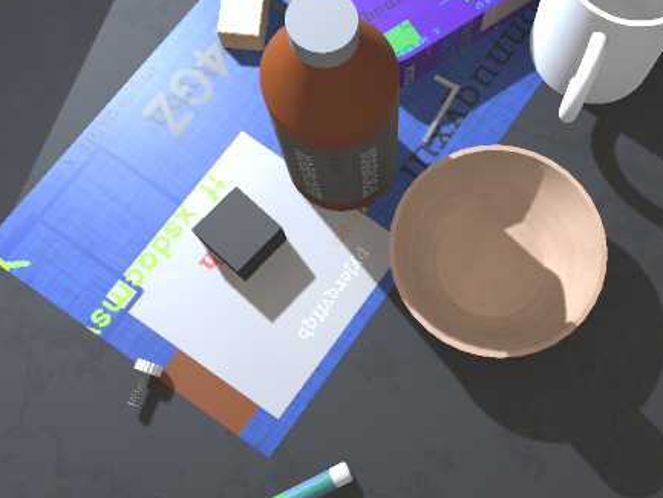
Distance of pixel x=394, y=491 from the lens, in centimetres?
43.8 cm

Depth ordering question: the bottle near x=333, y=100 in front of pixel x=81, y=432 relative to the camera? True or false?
true

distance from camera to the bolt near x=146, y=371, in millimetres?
450 mm

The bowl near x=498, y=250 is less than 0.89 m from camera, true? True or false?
true

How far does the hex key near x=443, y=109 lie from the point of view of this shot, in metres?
0.491 m

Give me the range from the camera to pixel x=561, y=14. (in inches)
17.0 in

